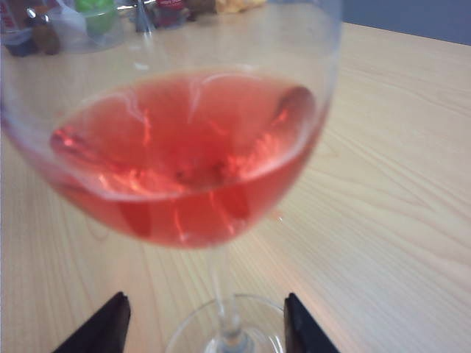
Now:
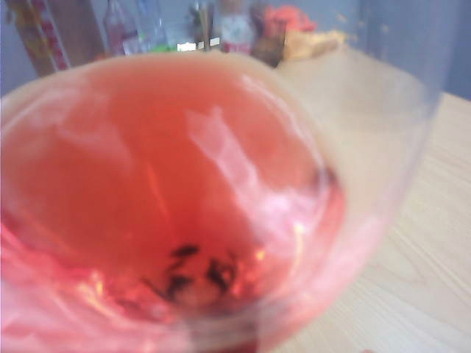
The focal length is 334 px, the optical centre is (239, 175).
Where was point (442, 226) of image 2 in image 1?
[359, 116]
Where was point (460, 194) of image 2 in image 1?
[379, 93]
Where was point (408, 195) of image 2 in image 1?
[330, 97]
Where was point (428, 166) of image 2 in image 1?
[352, 76]
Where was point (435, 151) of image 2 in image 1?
[360, 66]
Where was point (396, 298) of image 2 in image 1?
[307, 170]
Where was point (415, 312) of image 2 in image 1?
[325, 177]
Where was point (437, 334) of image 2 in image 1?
[344, 191]
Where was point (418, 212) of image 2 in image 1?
[338, 109]
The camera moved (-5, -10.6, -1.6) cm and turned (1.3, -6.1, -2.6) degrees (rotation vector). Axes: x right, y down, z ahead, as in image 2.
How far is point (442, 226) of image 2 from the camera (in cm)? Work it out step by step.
Same point in image 1: (359, 116)
Lens distortion: small
Corrected for the turn = (359, 116) rotated by (-1.3, 6.1, 2.6) degrees = (403, 128)
Shift in y = 128 − 226 = -98 px
Pixels from centre = 128 − 175 = -47 px
Depth = (focal length × move down − pixels from centre × move ahead) / shift = (334 × (-10.6) − (-47) × (-1.6)) / (-98) = (-3540.4 − 75.2) / (-98) = -3615.6 / (-98) = 36.9 cm
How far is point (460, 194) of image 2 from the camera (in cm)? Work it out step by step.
Same point in image 1: (379, 93)
Lens distortion: small
Corrected for the turn = (379, 93) rotated by (-1.3, 6.1, 2.6) degrees = (426, 104)
Shift in y = 104 − 194 = -90 px
Pixels from centre = 104 − 175 = -71 px
Depth = (focal length × move down − pixels from centre × move ahead) / shift = (334 × (-10.6) − (-71) × (-1.6)) / (-90) = (-3540.4 − 113.6) / (-90) = -3654 / (-90) = 40.6 cm
